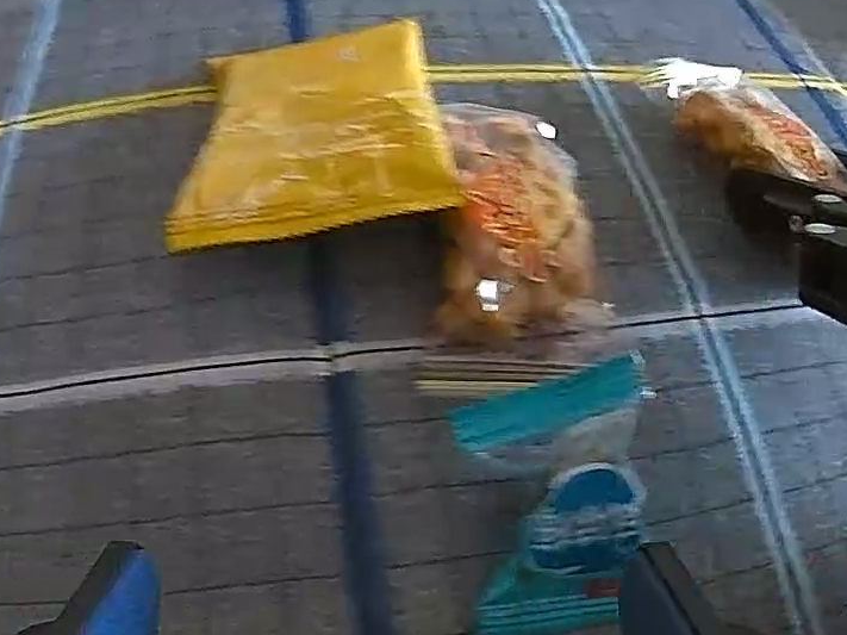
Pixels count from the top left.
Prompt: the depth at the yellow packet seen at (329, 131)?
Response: About 7.1 inches.

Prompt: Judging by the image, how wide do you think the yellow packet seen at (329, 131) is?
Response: 2.6 inches

